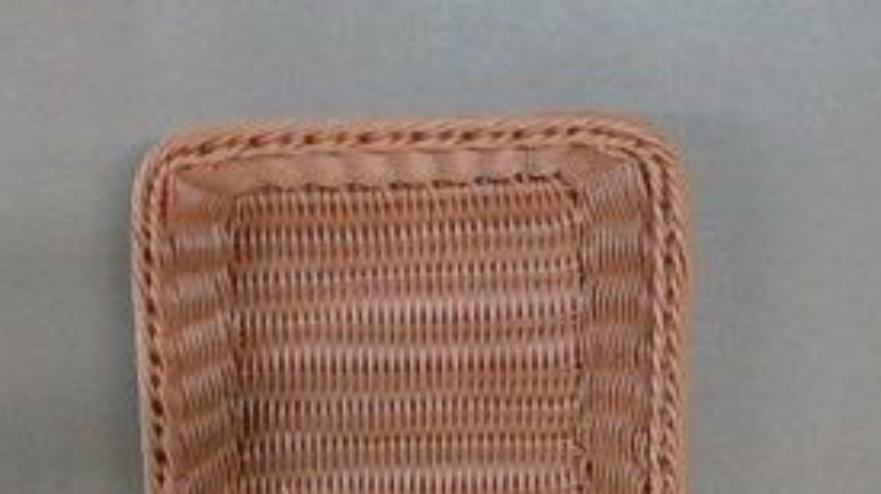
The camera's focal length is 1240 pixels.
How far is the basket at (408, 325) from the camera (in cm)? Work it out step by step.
Physical span: about 24.0 cm
Edges: (150, 488), (681, 472)
Span in the image = sqrt((681 - 150)^2 + (488 - 472)^2) = 531 px
Distance from the camera = focal length * physical span / span in the image = 1240 * 24.0 / 531 = 56.0 cm
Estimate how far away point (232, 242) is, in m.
0.596
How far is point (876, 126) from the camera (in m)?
0.587
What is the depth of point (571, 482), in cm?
60.9
